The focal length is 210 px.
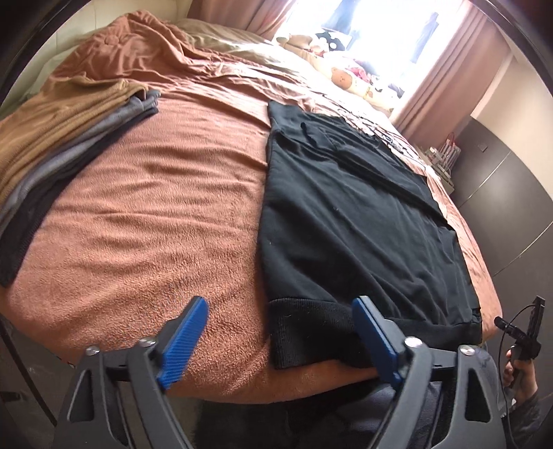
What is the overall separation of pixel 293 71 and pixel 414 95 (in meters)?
1.15

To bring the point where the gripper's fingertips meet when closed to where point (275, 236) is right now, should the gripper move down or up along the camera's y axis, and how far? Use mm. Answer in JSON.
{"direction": "up", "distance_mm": 37}

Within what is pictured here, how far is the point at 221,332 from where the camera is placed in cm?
13.1

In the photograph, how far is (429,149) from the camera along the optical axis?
1.33 m

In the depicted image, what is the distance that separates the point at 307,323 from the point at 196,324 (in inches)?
3.20

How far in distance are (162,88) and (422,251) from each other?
2.095ft

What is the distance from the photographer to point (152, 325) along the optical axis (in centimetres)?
11.3

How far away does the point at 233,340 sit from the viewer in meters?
0.13

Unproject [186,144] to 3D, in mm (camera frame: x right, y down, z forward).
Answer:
(-120, -123, 239)

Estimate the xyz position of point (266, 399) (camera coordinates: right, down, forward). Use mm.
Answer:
(-8, 114, 120)

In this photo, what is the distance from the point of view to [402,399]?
0.04 meters

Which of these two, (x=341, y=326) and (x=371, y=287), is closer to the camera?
(x=341, y=326)

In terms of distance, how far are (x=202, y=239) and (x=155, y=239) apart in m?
0.04

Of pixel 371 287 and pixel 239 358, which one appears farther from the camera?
pixel 371 287

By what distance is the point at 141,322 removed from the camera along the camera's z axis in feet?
0.36

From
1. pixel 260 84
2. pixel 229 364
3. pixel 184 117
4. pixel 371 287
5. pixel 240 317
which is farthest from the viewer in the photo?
pixel 260 84

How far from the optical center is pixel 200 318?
0.10 metres

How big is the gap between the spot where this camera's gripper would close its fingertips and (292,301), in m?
0.02

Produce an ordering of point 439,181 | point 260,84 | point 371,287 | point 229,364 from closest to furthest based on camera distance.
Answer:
point 229,364 < point 371,287 < point 260,84 < point 439,181

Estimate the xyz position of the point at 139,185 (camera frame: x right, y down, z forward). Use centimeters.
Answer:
(-14.1, -5.4, 17.8)

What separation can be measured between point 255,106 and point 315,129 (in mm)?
158

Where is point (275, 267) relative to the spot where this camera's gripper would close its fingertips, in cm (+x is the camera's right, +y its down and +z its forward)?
(-0.2, -1.2, 3.7)

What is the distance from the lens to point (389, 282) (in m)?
0.22

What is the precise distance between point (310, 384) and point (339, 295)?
82 mm

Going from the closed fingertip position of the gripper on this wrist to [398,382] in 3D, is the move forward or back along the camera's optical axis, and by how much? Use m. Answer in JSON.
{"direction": "back", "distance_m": 0.079}

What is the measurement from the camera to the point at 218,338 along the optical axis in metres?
0.13

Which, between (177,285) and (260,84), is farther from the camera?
(260,84)
